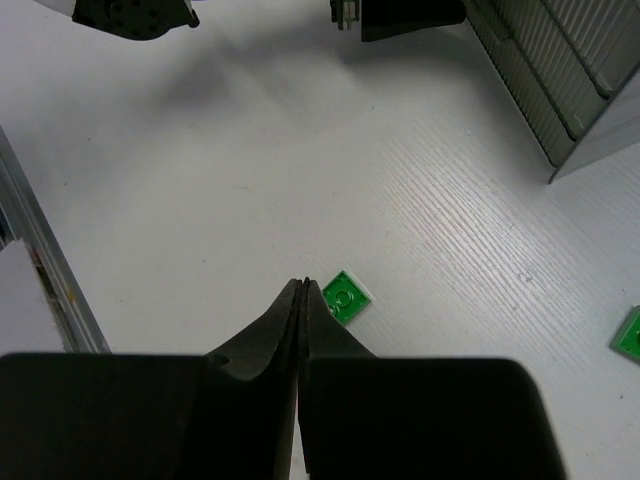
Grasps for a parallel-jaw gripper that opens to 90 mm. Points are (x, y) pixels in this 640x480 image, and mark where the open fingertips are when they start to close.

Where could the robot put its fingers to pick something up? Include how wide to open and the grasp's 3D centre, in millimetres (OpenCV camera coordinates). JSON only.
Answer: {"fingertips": [[328, 313], [368, 275]], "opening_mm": 45, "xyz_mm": [23, 39, 317]}

